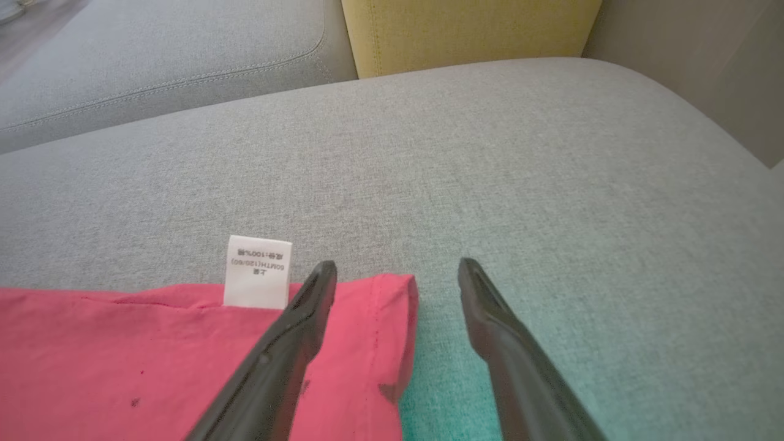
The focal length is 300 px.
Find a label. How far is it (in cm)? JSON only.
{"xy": [256, 272], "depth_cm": 12.6}
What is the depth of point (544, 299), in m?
0.138
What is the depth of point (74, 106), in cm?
38.0
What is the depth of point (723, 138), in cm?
21.0
